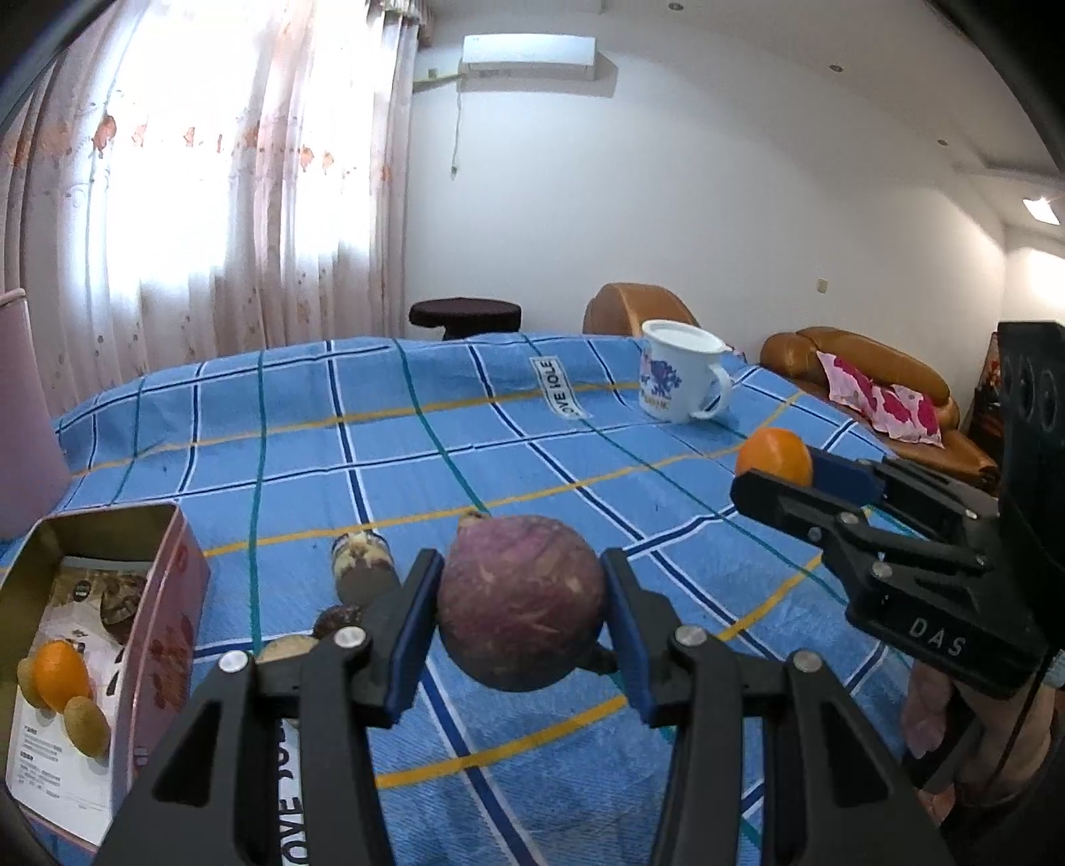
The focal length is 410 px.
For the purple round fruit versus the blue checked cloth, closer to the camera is the purple round fruit.
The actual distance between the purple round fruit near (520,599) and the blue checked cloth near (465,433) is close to 29 centimeters.
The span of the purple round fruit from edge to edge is 4 centimeters.
